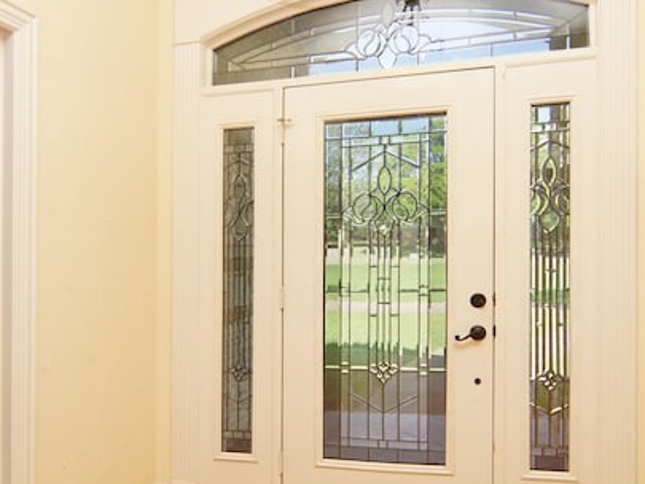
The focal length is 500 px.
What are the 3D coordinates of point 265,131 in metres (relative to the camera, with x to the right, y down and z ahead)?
(-0.30, -0.58, 2.63)

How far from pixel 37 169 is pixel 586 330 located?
2.43m

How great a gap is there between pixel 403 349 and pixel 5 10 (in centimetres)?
218

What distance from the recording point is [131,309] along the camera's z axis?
99.2 inches

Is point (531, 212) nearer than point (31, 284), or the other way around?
point (31, 284)

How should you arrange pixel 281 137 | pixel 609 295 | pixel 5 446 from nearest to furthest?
pixel 5 446
pixel 609 295
pixel 281 137

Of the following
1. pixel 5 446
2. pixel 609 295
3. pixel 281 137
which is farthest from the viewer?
pixel 281 137

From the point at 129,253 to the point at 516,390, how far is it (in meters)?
1.98

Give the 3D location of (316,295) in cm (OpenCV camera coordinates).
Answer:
(-3, 27, 256)

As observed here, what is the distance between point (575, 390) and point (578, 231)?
726mm

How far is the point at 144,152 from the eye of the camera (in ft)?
8.59

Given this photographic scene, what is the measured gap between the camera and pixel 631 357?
7.20ft

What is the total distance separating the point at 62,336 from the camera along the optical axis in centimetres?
208

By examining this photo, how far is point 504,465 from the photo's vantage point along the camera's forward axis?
2.33 meters

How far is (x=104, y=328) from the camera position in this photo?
2324mm

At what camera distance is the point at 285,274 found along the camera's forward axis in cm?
259

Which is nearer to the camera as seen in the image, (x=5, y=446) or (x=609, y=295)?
(x=5, y=446)

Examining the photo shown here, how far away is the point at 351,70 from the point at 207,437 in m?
2.05

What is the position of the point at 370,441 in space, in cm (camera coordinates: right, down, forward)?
(24, 100, 251)

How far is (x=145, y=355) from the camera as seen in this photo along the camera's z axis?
2.63m

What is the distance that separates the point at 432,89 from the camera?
2432 millimetres

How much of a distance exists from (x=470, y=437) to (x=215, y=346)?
135 centimetres
